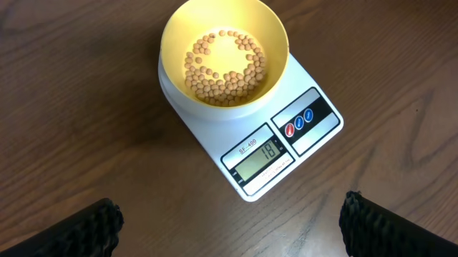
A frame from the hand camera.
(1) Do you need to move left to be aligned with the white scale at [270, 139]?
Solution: No
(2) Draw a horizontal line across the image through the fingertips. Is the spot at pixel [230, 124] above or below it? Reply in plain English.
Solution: In the image, the spot at pixel [230, 124] is above the fingertips.
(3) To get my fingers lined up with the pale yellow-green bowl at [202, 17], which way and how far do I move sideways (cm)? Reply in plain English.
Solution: Close to 2.9 cm left.
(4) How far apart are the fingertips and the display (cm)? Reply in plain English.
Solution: 17.2 cm in a straight line.
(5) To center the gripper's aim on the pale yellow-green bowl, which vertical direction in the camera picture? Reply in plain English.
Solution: Should be up.
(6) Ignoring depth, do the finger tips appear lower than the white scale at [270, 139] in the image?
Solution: Yes.
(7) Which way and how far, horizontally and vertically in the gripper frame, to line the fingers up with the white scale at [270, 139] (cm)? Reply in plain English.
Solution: Shift 4.6 cm right and 5.6 cm down.
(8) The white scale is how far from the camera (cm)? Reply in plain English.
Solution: Estimated at 26.5 cm.
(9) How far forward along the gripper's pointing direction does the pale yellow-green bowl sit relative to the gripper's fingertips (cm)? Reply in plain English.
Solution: Looks like 19.8 cm.
